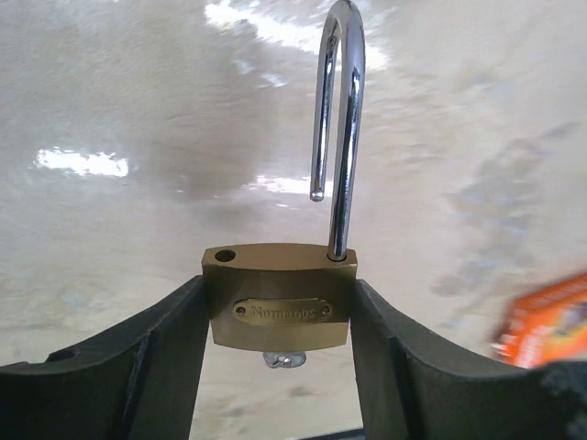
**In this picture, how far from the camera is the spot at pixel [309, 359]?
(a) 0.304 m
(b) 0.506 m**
a

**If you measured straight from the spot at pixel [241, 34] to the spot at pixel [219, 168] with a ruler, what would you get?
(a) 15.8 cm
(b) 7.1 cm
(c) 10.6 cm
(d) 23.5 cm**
b

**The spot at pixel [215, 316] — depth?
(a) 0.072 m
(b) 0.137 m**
b

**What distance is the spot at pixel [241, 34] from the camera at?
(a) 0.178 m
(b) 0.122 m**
a

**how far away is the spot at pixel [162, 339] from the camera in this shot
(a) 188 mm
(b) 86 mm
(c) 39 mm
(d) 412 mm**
b

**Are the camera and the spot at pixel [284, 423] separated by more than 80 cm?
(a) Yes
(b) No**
b

